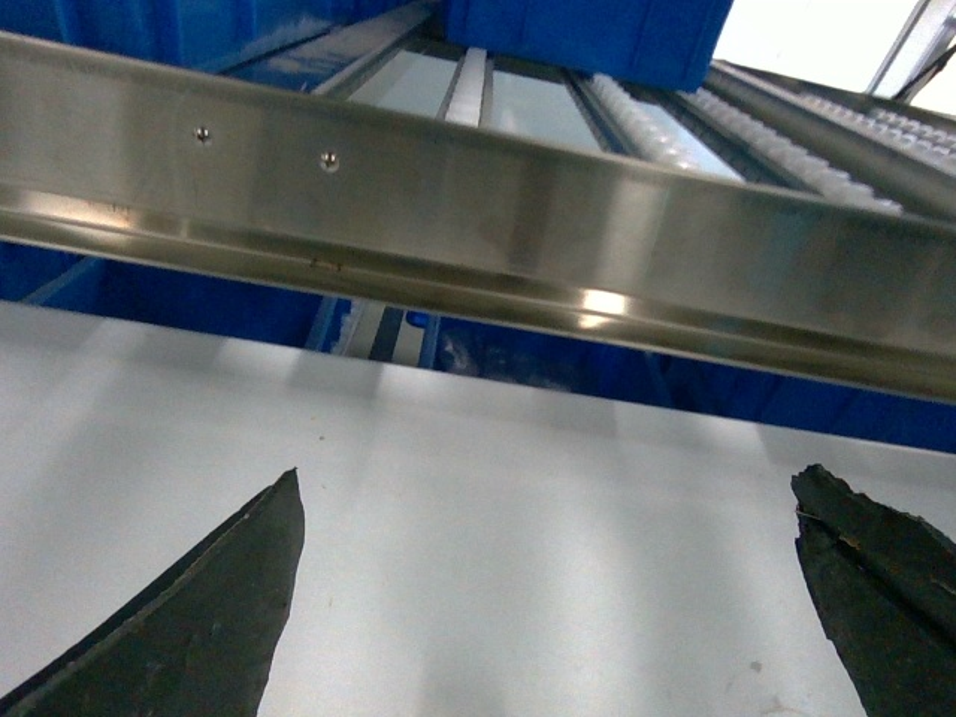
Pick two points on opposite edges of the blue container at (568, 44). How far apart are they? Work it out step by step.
True size ≈ 29.2 cm
Endpoints: (468, 44), (714, 44)
Size in pixels = 714 - 468 = 246 px
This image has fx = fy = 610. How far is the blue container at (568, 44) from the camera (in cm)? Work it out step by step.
Depth = focal length * true size / size in pixels = 610 * 29.2 / 246 = 72.4 cm
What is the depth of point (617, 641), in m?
0.29
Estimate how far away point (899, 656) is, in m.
0.08
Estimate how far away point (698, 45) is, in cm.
71.1
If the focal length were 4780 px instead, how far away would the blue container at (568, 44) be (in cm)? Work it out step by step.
Depth = focal length * true size / size in pixels = 4780 * 29.2 / 246 = 567.4 cm
